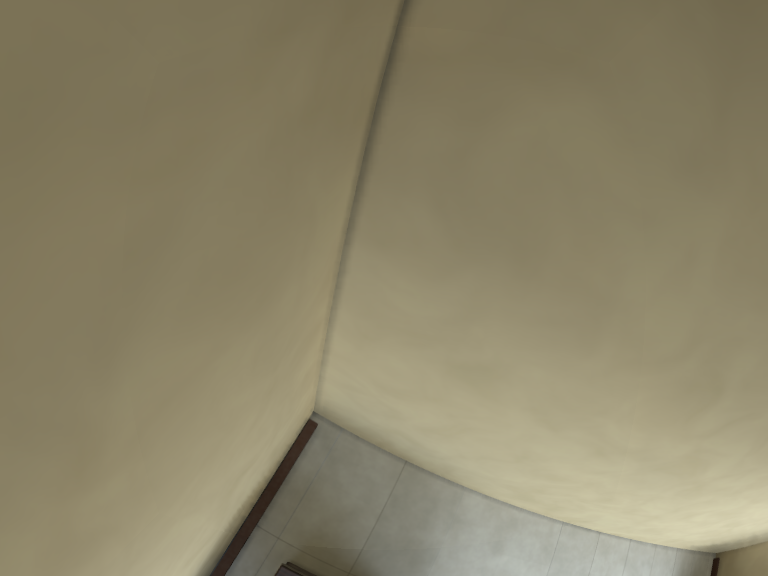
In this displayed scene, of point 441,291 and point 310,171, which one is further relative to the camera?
point 441,291

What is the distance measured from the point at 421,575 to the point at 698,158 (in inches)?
121.92

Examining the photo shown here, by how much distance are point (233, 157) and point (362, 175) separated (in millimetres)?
530

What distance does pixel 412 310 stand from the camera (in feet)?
3.87

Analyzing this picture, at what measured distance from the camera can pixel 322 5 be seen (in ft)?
1.10

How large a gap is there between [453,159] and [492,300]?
45.3 centimetres

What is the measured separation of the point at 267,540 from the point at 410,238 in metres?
2.53

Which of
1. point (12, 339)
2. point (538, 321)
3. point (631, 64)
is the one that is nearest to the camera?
point (12, 339)

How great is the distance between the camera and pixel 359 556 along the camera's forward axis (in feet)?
6.71

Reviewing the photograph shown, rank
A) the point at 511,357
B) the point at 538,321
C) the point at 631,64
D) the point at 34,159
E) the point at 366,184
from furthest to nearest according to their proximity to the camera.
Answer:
the point at 511,357 > the point at 538,321 > the point at 366,184 > the point at 631,64 > the point at 34,159

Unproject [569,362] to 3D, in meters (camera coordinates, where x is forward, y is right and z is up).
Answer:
(1.004, 0.637, -0.256)

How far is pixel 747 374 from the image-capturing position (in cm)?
62.7

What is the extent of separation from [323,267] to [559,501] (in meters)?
2.60

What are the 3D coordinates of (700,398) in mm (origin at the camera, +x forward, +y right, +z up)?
(799, 1190, -416)

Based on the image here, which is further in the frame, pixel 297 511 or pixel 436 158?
pixel 297 511

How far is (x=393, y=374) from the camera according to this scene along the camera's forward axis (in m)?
1.58

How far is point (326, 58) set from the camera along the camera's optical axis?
431 mm

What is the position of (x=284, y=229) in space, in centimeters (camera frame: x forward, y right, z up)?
(63.8, -19.8, 11.7)

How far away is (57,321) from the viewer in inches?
8.50

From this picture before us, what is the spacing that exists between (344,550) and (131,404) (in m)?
2.53

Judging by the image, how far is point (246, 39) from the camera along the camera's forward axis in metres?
0.28

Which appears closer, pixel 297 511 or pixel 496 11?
pixel 496 11

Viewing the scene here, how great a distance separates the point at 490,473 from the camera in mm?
2072
